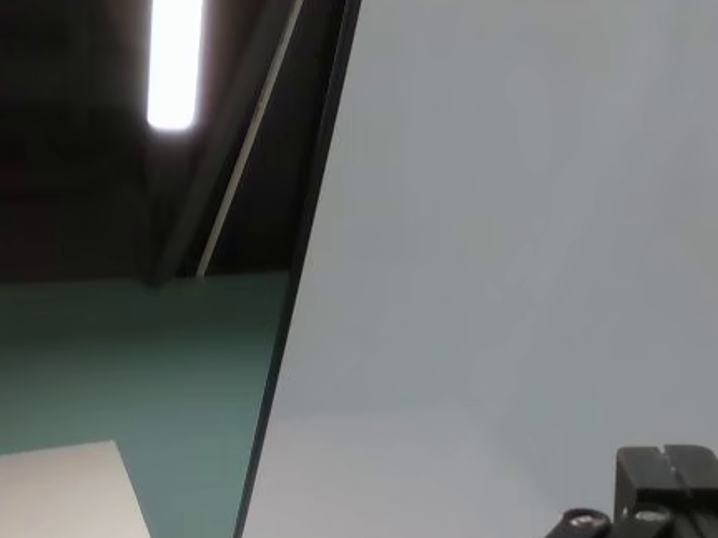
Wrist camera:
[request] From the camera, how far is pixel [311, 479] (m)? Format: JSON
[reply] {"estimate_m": 0.73}
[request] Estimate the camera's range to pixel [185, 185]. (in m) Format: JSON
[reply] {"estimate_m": 2.34}
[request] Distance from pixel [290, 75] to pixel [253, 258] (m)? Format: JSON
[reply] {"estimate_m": 0.50}
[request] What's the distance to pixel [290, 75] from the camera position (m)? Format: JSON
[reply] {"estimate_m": 2.61}
